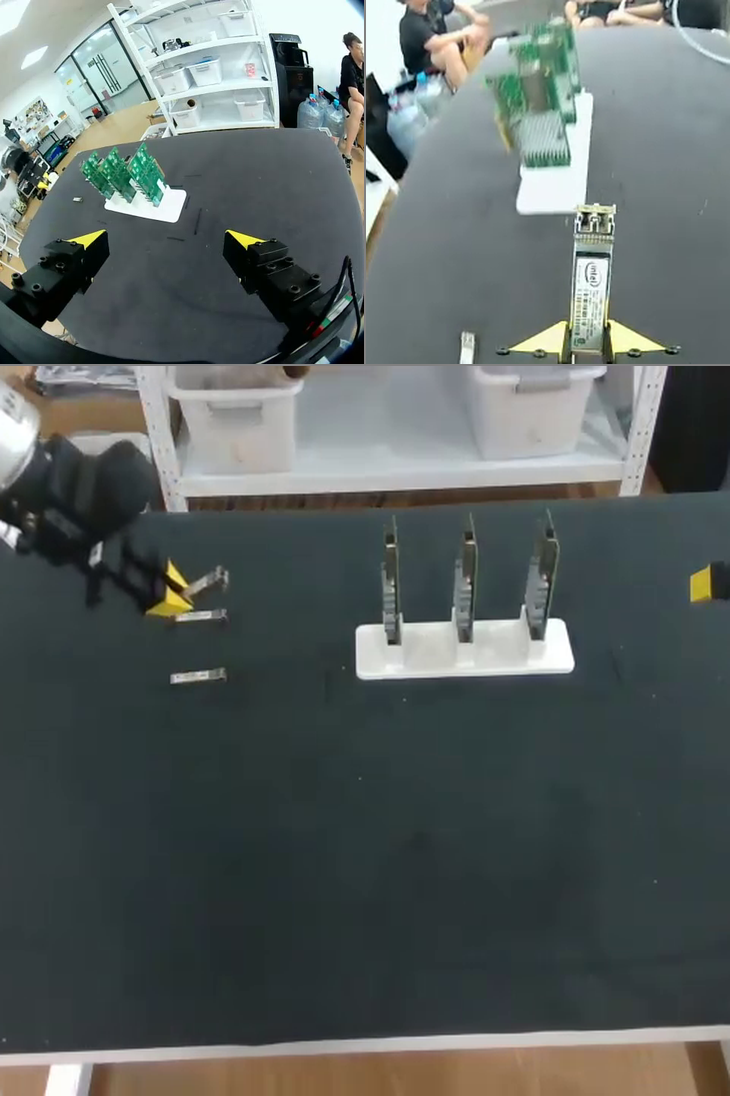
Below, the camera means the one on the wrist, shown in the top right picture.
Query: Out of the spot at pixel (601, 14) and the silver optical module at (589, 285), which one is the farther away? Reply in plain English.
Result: Between the spot at pixel (601, 14) and the silver optical module at (589, 285), the one lying at greater depth is the spot at pixel (601, 14).
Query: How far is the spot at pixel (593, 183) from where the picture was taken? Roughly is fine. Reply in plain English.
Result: Looking through the camera, the spot at pixel (593, 183) is about 32 cm away.
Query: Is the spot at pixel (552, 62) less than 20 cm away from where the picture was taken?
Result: nope
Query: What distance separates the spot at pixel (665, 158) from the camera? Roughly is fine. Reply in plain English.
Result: In this image, the depth of the spot at pixel (665, 158) is roughly 32 cm.
